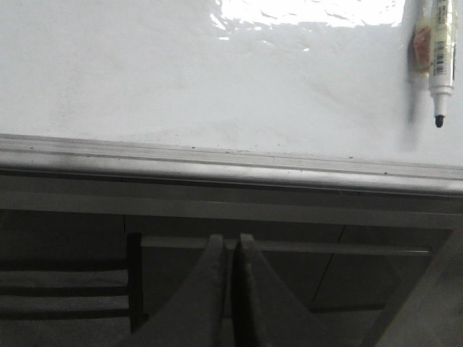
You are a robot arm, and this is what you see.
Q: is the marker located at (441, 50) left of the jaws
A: No.
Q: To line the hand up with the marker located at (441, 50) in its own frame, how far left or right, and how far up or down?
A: 5.3 inches to the right, 2.2 inches up.
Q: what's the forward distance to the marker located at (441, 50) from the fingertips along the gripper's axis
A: Around 5.5 inches.
